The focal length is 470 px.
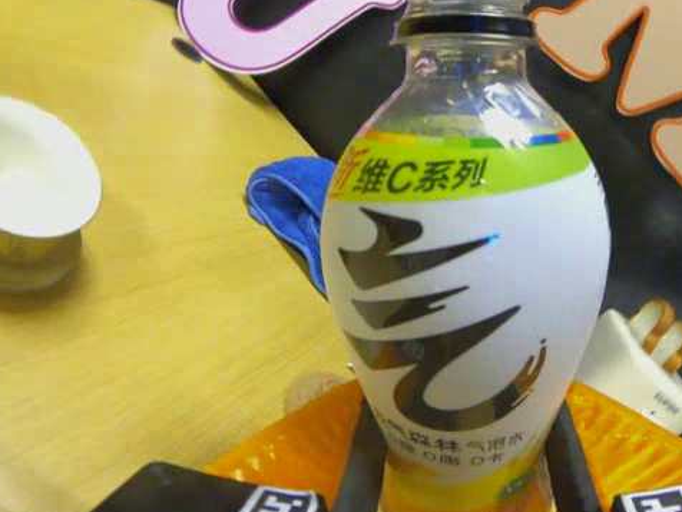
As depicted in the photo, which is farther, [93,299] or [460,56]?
[93,299]

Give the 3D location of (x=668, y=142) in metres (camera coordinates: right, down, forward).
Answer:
(0.411, -0.154, 0.456)

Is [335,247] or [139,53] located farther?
[139,53]

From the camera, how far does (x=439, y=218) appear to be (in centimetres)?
7.3

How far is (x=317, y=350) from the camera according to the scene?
1.165 feet

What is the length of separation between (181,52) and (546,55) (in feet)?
1.789

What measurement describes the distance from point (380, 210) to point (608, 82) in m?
0.547

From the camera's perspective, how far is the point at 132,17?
1.940ft

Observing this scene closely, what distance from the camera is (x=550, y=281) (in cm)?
7.5

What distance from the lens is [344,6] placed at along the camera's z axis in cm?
57.6

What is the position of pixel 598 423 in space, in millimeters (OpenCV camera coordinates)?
(63, 54, 101)

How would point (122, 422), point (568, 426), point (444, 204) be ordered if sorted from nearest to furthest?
1. point (444, 204)
2. point (568, 426)
3. point (122, 422)

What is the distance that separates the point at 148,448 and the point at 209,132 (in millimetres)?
424

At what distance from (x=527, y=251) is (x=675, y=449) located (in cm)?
7.3

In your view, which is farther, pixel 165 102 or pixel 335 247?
pixel 165 102

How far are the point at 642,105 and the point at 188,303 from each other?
555 mm

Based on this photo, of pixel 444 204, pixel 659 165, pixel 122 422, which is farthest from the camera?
pixel 659 165

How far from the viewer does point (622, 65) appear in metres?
0.441

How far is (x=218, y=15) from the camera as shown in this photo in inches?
24.89

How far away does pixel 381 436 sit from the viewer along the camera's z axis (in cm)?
11.4

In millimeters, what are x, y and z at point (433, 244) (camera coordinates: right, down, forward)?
(15, -2, 75)

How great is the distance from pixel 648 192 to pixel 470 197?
1.861 ft

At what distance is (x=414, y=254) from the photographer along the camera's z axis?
76 millimetres
